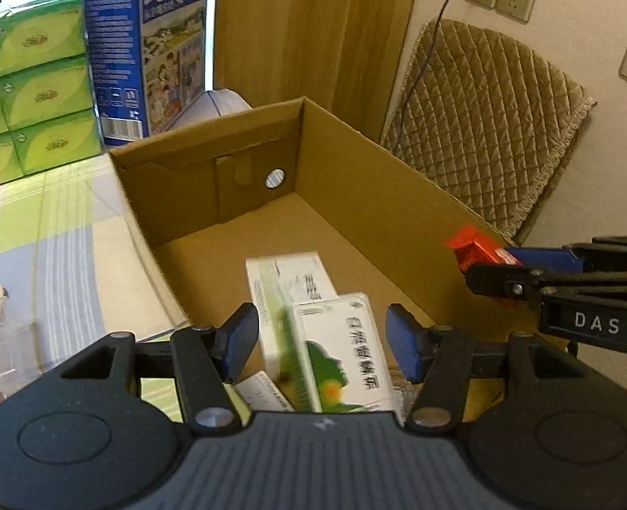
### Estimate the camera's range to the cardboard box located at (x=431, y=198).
29.7cm.

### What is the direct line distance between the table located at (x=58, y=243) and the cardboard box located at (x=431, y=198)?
40.2cm.

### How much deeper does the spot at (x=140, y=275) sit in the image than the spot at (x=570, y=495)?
31.6cm.

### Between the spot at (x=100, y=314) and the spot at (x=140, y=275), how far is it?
6.0cm.

